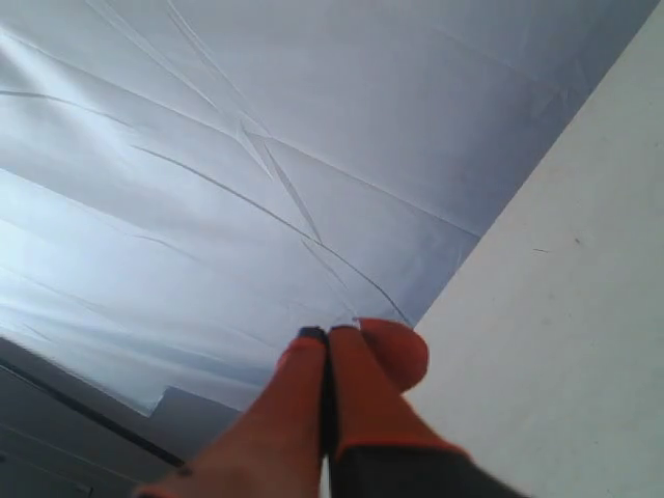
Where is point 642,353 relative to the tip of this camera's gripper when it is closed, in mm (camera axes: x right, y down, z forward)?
(222, 56, 246)

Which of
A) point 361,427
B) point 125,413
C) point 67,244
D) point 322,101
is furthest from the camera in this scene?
point 125,413

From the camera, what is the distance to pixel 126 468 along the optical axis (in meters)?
1.16

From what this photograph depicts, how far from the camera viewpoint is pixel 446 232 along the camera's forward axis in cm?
85.1

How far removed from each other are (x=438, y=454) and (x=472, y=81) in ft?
2.35

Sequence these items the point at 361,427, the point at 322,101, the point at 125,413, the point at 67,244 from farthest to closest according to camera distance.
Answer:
1. the point at 125,413
2. the point at 67,244
3. the point at 322,101
4. the point at 361,427

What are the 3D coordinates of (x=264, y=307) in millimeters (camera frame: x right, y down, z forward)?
(-124, 147, 949)

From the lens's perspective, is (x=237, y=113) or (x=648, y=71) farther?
(x=237, y=113)

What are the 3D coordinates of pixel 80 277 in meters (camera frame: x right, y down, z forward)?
(-0.452, 0.088, 0.932)

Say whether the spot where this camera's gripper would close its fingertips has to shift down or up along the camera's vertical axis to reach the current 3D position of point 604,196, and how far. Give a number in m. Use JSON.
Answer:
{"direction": "up", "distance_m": 0.063}

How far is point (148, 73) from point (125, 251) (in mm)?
323

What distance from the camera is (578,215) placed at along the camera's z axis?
0.53 metres

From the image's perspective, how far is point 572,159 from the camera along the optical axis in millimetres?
590

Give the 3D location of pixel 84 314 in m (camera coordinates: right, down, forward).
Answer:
(-0.466, 0.163, 0.976)

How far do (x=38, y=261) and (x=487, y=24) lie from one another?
2.724 feet

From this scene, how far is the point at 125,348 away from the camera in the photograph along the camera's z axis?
3.339 feet

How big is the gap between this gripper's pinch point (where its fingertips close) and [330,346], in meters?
0.02

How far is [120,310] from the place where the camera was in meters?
0.97

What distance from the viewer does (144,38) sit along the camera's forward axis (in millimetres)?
718

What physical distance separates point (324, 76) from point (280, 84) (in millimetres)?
64

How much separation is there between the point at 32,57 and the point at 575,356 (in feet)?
2.57

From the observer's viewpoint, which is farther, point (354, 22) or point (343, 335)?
point (354, 22)

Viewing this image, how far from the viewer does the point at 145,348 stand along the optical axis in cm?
101.5

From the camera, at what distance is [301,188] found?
0.82m

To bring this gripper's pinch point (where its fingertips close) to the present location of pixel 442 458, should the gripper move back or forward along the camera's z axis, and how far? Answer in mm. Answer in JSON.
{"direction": "back", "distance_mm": 52}

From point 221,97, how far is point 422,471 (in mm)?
744

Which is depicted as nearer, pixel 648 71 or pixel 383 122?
pixel 648 71
